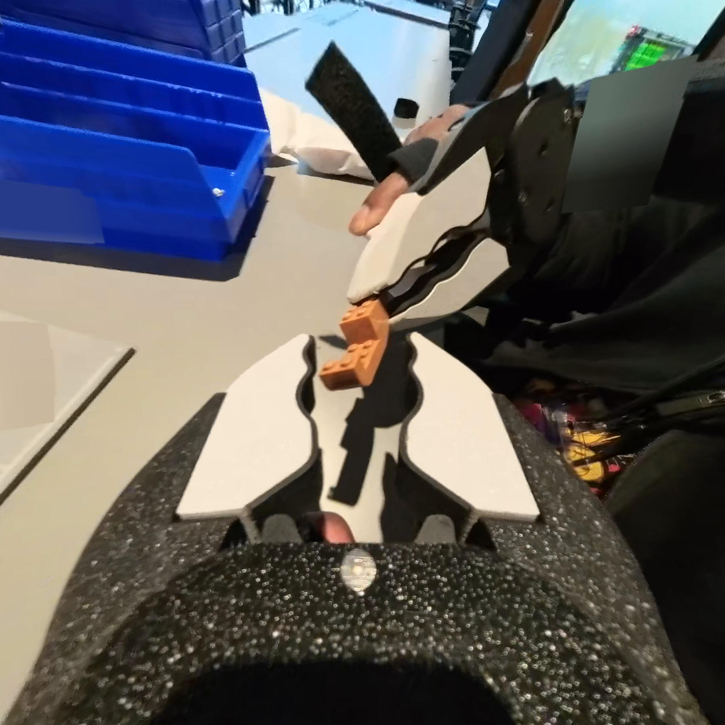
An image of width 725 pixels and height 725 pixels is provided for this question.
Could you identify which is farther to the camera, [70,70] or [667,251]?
[70,70]

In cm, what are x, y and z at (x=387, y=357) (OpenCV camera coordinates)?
(2.2, -0.4, 26.4)

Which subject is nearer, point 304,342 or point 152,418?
point 304,342

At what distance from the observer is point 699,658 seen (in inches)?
6.00

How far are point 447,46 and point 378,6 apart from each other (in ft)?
5.527

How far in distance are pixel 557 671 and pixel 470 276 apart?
0.160 metres

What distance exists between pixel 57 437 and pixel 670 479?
36.5 cm

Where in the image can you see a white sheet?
(59, 392)

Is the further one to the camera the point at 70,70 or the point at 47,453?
the point at 70,70

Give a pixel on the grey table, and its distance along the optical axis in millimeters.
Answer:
[176,313], 255 millimeters

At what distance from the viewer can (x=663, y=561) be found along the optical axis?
16.9 cm

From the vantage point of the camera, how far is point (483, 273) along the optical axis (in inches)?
6.80

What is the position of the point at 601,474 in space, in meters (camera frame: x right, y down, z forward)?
(0.162, 0.076, 0.206)

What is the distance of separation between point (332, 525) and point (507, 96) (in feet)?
0.781

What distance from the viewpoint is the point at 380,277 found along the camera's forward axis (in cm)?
14.3

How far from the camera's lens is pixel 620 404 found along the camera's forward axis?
0.218 meters

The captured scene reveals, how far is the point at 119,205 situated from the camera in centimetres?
24.7

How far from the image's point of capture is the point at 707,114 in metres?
0.108

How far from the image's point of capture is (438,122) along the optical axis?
0.582 ft
